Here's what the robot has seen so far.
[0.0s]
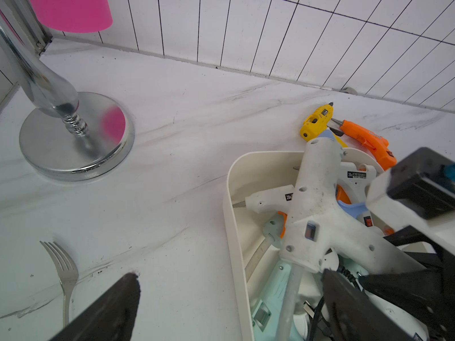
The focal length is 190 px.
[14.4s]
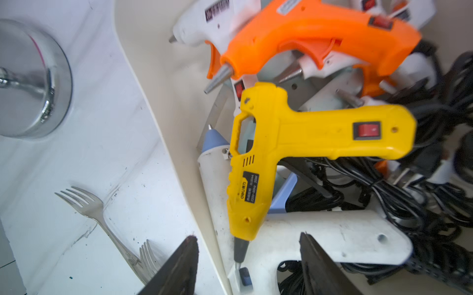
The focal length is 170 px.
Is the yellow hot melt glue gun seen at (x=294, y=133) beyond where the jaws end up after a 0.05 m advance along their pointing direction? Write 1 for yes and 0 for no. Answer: 0
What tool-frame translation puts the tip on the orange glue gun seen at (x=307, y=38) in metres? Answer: right 0.046 m, then up 0.100 m, then forward 0.077 m
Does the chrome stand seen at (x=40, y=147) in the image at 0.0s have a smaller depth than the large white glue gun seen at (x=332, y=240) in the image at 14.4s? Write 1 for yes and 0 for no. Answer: 0
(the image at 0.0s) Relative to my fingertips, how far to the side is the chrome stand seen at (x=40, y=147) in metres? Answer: left 0.257 m
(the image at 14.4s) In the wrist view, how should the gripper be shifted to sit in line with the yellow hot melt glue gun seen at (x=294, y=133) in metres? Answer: right 0.033 m, then up 0.048 m
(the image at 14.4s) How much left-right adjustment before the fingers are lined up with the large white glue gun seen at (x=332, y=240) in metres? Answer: right 0.069 m
